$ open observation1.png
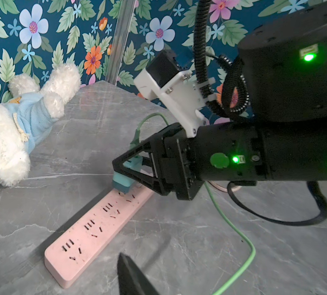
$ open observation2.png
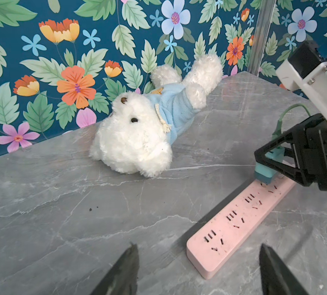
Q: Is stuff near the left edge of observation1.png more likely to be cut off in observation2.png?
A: no
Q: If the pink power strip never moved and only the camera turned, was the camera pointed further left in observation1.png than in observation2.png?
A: no
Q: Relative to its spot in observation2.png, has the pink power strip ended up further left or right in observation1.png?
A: left
